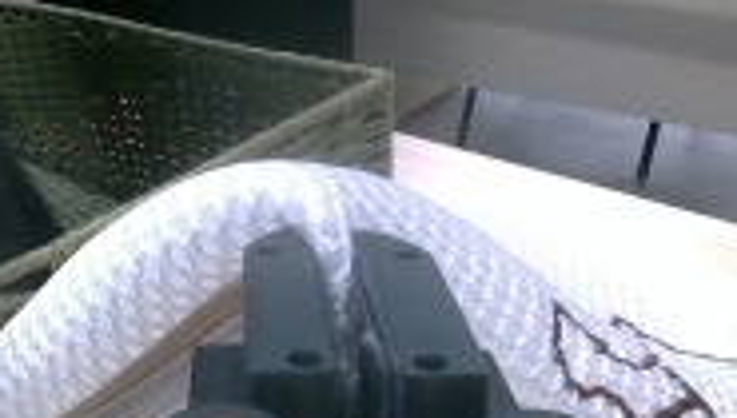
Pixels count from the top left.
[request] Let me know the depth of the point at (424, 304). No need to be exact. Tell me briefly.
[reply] Approximately 4 in.
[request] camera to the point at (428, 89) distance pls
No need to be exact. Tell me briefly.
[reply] Around 70 in.
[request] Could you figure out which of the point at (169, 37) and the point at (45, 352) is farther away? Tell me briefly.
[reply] The point at (169, 37), it's more distant.
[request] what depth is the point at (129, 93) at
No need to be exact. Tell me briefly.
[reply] Around 19 in.
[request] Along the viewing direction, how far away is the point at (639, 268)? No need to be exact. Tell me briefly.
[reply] The point at (639, 268) sits about 18 in away.
